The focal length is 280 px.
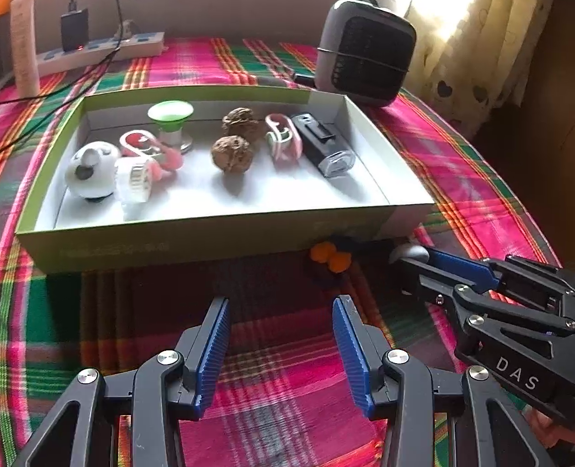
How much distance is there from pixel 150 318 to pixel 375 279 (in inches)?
5.05

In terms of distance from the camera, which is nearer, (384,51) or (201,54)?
(384,51)

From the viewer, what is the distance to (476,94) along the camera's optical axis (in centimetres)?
63.8

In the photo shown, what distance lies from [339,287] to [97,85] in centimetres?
34.4

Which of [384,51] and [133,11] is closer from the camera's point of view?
[384,51]

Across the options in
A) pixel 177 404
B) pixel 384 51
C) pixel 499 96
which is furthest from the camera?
pixel 499 96

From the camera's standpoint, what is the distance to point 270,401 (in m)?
0.109

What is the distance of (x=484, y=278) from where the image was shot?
136mm

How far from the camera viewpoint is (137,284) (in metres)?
0.128

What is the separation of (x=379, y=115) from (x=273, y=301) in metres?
0.289

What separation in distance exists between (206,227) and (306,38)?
0.606 metres

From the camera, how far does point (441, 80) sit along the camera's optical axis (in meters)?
0.617

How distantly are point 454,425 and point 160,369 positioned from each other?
0.089m

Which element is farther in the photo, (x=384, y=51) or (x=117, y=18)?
(x=117, y=18)

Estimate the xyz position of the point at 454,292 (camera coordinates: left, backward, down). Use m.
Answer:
(-0.080, -0.115, 0.028)

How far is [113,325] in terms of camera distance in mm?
112

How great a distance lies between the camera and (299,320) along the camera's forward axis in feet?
0.451

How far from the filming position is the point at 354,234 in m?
0.166

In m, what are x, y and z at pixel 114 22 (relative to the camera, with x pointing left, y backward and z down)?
(0.332, -0.349, -0.409)

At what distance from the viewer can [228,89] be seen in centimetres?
21.1

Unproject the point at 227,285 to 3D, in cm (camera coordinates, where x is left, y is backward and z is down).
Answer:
(3.1, -14.0, 2.7)

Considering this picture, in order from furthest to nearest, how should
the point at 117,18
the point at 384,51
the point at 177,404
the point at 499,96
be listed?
the point at 499,96 → the point at 117,18 → the point at 384,51 → the point at 177,404

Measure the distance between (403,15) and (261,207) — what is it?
717 mm
